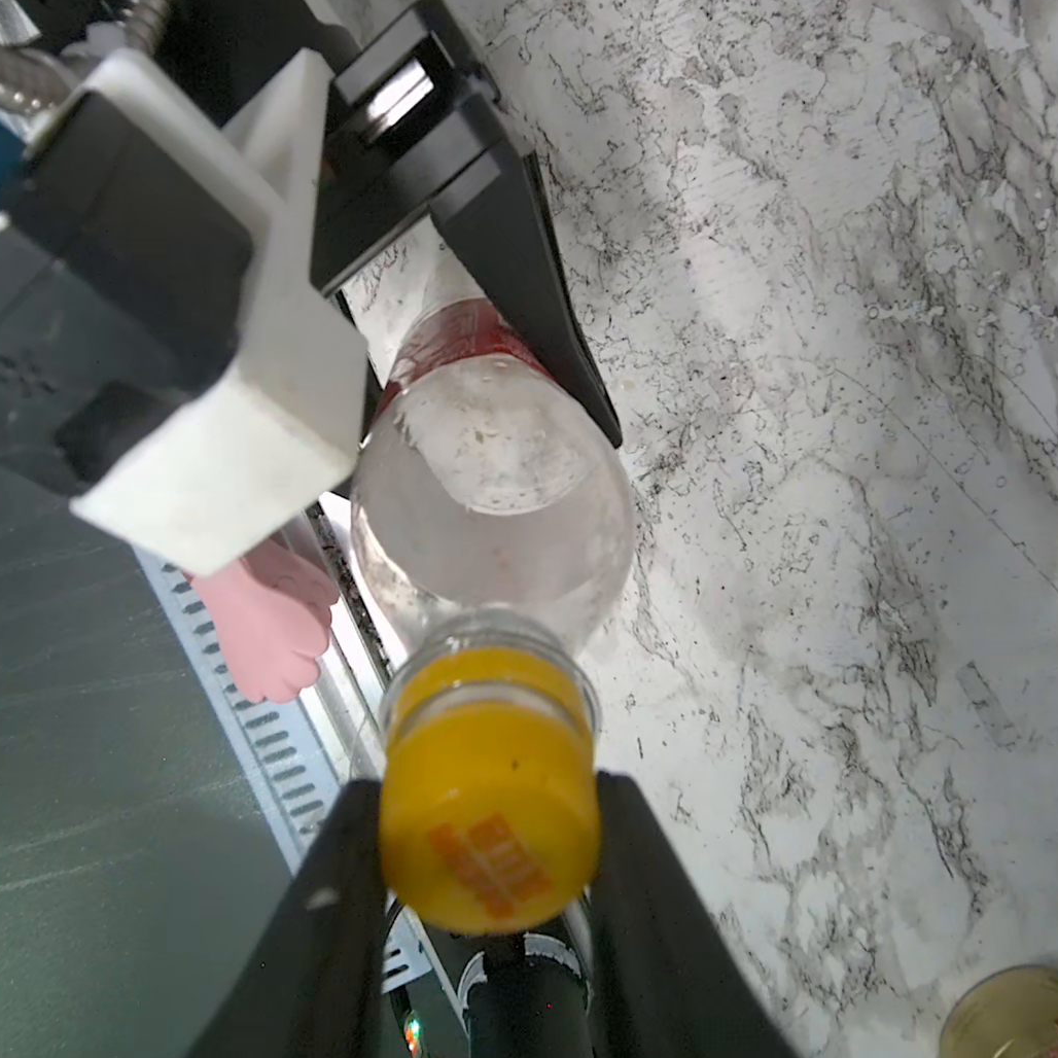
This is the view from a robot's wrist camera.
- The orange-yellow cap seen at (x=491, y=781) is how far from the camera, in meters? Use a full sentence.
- In camera coordinates, the orange-yellow cap seen at (x=491, y=781) has a depth of 0.079 meters.
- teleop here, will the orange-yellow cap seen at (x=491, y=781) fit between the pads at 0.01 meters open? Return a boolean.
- False
